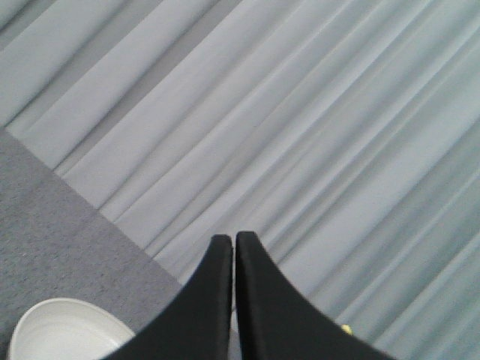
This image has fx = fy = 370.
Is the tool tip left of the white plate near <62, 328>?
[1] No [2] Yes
[1]
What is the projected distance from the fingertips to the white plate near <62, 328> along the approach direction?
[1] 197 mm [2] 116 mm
[1]
